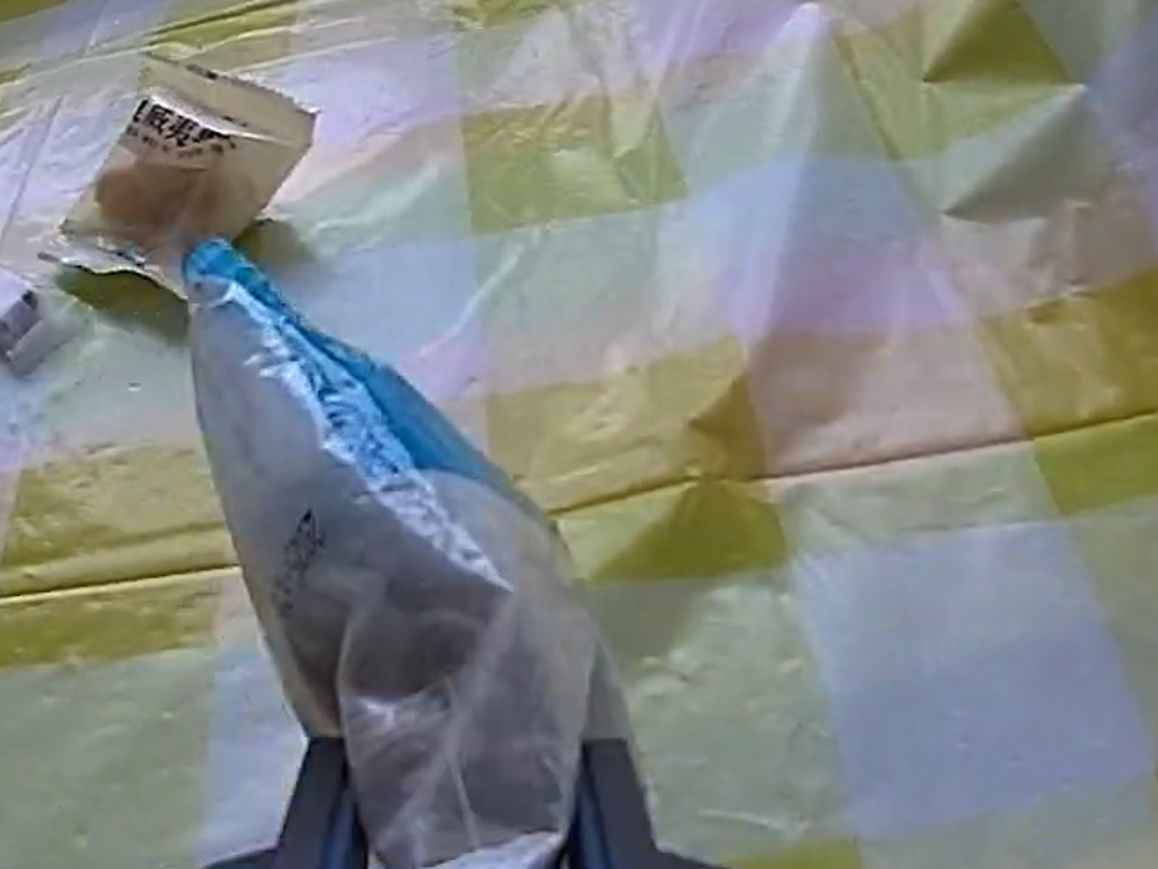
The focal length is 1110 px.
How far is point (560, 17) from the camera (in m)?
0.33
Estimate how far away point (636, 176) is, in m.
0.28
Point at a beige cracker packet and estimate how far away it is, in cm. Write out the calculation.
Position in the image: (199, 159)
Opposite edges: (140, 273), (238, 79)
Span in the image = sqrt((238 - 140)^2 + (273 - 79)^2) = 217 px
Physical span: about 5.8 cm
Depth = focal length * physical span / span in the image = 1110 * 5.8 / 217 = 29.7 cm
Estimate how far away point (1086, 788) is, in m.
0.17
